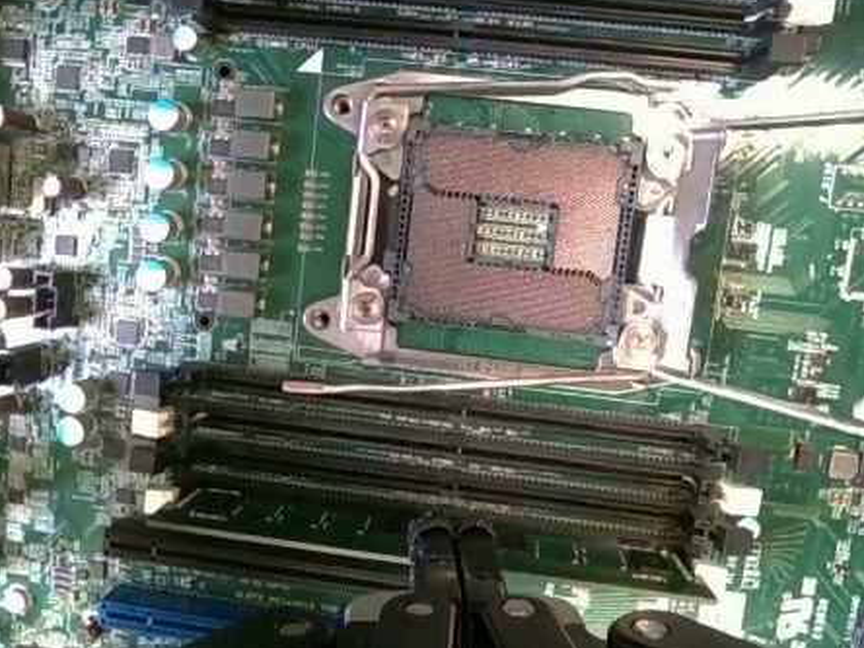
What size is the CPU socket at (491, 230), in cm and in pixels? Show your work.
Real size ≈ 6.1 cm
Edge pixels: (390, 220), (630, 245)
Apparent size = √((630 − 390)² + (245 − 220)²) = 241 px
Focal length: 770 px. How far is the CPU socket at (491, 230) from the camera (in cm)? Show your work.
Distance = focal length × real size / apparent size = 770 × 6.1 / 241 = 19.5 cm
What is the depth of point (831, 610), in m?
0.200
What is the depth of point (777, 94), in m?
0.186
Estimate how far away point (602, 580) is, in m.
0.181
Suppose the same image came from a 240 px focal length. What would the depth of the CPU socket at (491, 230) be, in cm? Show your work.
Distance = focal length × real size / apparent size = 240 × 6.1 / 241 = 6.1 cm
